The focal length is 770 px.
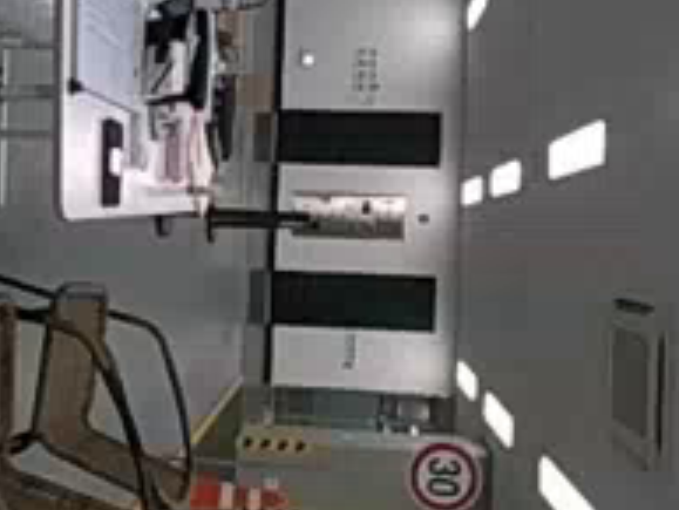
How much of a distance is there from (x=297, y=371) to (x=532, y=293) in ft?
13.420

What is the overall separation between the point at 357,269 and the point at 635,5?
559.0cm

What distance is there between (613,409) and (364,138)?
562.1cm

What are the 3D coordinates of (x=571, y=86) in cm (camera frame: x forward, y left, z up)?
(559.4, -165.1, 122.3)

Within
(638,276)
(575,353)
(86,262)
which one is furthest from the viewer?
(575,353)

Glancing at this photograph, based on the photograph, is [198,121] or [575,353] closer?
[198,121]

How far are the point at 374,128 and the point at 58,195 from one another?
8.486 metres

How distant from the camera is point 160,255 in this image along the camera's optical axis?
4.844m

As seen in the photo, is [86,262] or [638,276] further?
[638,276]

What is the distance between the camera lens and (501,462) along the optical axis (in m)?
7.326

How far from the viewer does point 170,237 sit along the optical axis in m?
5.129

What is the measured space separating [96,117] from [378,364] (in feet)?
28.348

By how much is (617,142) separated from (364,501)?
484.7 cm

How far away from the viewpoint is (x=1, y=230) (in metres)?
2.494

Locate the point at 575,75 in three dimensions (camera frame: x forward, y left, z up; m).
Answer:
(5.540, -1.661, 1.286)

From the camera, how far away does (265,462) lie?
8025 mm

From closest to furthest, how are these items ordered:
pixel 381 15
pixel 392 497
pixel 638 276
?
pixel 638 276 → pixel 392 497 → pixel 381 15

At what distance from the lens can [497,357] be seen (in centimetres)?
757.2

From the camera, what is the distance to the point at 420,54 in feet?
30.863

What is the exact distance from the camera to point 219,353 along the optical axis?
740.6cm

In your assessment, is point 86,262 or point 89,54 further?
point 86,262

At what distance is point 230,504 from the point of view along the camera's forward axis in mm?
4648

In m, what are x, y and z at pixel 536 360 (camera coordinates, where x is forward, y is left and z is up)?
(6.256, -1.535, -0.827)
